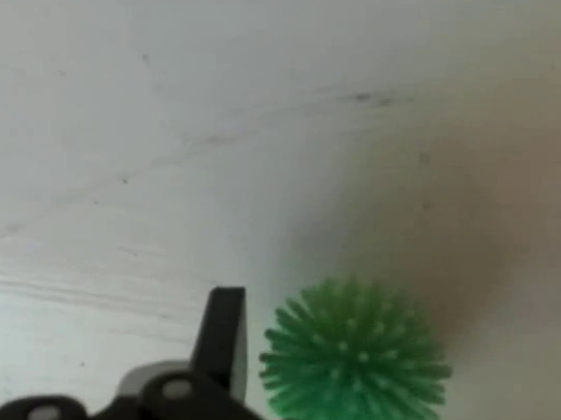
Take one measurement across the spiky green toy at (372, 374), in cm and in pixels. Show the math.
Actual size ≈ 3.6 cm
Endpoints: (277, 322), (431, 406)
Apparent size = sqrt((431 - 277)^2 + (406 - 322)^2) = 175 px
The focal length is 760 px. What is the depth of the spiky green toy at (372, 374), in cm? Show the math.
Depth = focal length * actual size / apparent size = 760 * 3.6 / 175 = 15.6 cm
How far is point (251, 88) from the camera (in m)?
0.170
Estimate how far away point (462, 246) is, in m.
0.174
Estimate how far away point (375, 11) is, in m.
0.165
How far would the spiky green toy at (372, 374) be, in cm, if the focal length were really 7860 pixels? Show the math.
Depth = focal length * actual size / apparent size = 7860 * 3.6 / 175 = 161.7 cm
